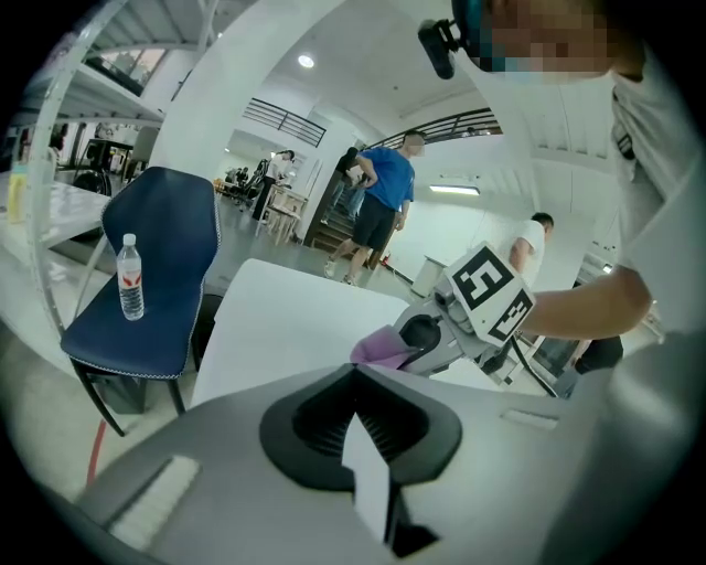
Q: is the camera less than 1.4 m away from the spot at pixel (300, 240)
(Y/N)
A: N.
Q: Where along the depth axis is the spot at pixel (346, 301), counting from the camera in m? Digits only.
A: 0.44
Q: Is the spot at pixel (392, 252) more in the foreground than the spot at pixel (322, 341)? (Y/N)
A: N.
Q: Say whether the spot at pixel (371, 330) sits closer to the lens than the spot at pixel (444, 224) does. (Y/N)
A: Y.
